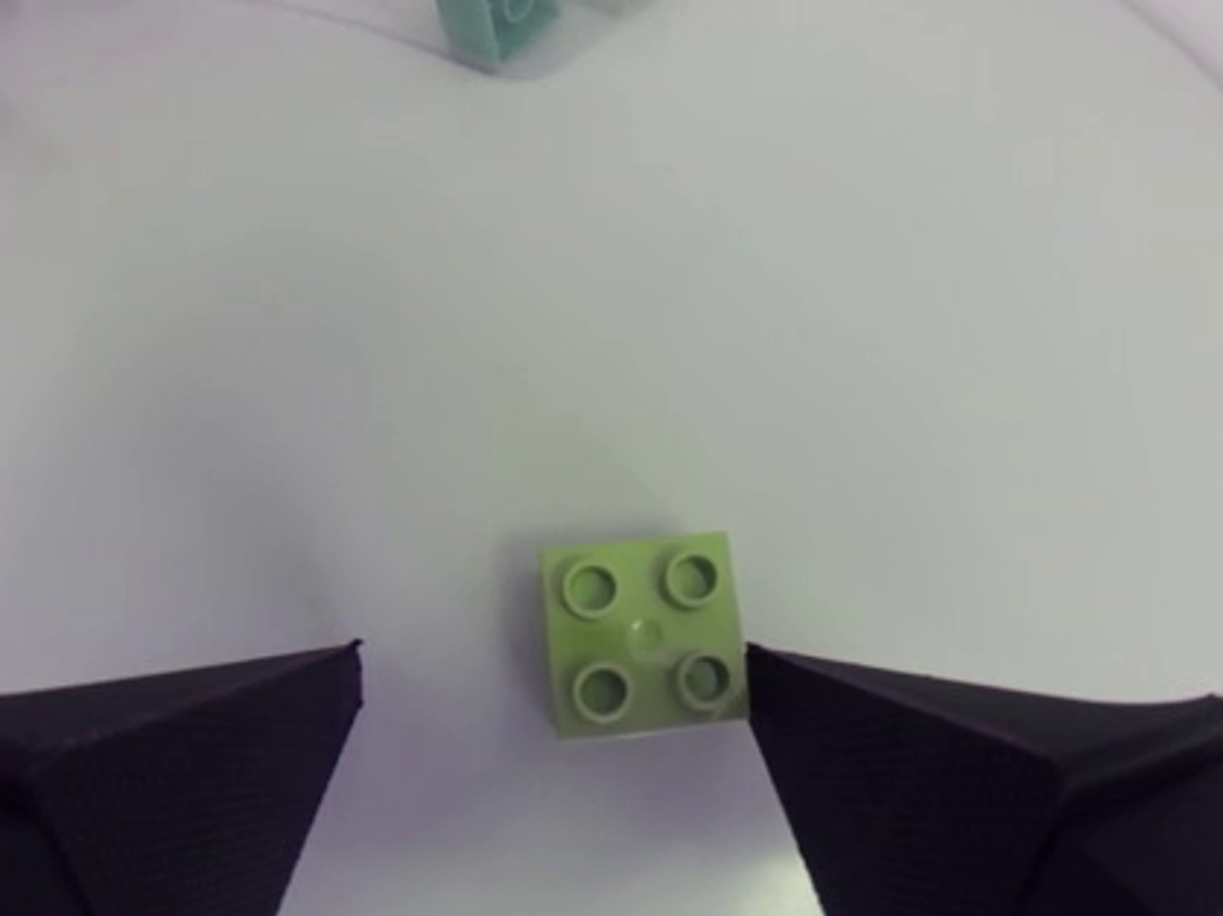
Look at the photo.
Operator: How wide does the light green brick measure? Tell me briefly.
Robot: About 3.2cm, judging by the image.
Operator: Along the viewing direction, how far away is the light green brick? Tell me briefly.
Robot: Around 10.6cm.
